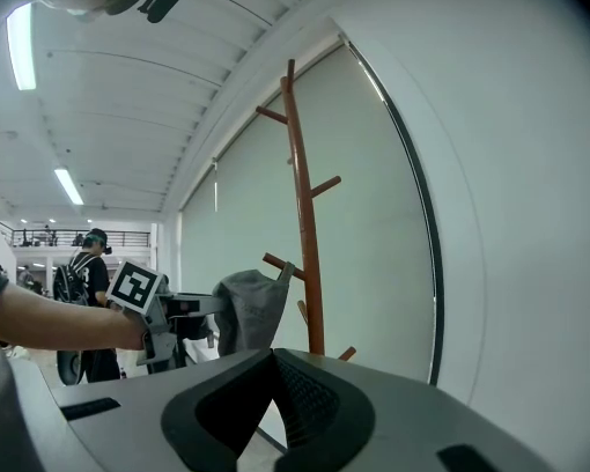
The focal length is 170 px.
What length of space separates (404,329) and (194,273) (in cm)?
233.5

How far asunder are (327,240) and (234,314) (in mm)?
662

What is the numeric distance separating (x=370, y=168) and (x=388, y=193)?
146mm

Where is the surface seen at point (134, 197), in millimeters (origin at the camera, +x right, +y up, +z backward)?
(-2577, 720, -2203)

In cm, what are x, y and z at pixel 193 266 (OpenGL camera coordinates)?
(-136.5, -39.1, -210.8)

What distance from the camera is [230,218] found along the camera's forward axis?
1507 millimetres

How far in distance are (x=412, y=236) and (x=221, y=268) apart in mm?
1535

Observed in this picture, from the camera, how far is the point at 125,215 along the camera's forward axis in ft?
7.71

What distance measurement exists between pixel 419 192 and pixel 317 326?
645mm

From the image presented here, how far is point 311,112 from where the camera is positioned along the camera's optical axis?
0.99 meters

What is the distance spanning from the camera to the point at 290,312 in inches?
38.93

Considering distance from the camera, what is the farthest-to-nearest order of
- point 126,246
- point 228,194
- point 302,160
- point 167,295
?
point 126,246 > point 228,194 > point 302,160 > point 167,295

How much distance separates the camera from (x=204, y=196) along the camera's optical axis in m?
1.97

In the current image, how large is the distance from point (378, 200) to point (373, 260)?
0.851 feet

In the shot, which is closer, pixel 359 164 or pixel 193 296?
pixel 193 296

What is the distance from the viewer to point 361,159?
2.583 feet

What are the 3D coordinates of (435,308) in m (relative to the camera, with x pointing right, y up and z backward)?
(0.543, -0.256, -0.540)

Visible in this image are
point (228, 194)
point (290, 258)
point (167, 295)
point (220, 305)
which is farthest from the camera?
point (228, 194)

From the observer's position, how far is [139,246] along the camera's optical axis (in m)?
4.01

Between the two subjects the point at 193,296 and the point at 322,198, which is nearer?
the point at 193,296

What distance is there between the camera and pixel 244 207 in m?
1.37

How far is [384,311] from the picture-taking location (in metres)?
0.67

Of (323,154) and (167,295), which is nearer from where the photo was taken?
(167,295)
